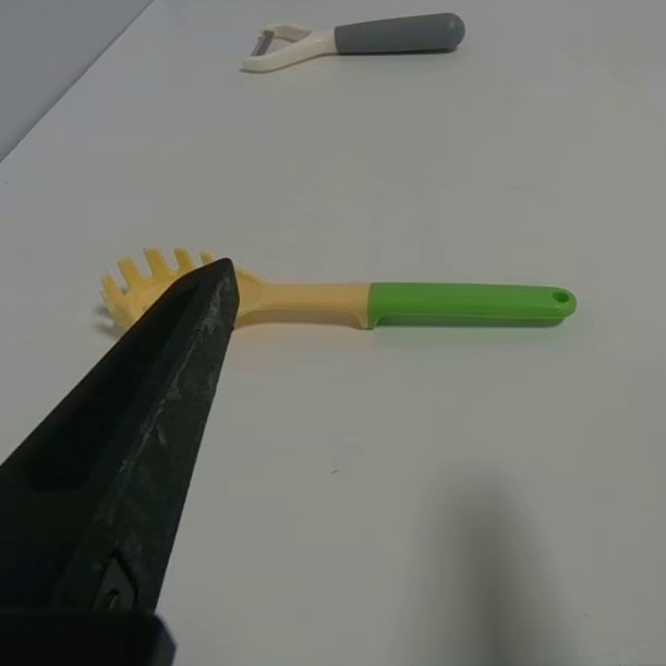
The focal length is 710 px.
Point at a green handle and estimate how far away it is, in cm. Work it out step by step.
Position in the image: (404, 303)
Edge pixels: (368, 304), (576, 304)
Apparent size = 576 - 368 = 208 px
Physical size ≈ 7.6 cm
Depth = focal length · physical size / apparent size = 710 · 7.6 / 208 = 25.9 cm
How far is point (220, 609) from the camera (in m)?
0.19
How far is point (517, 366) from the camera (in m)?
0.26
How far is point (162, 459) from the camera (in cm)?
8.7
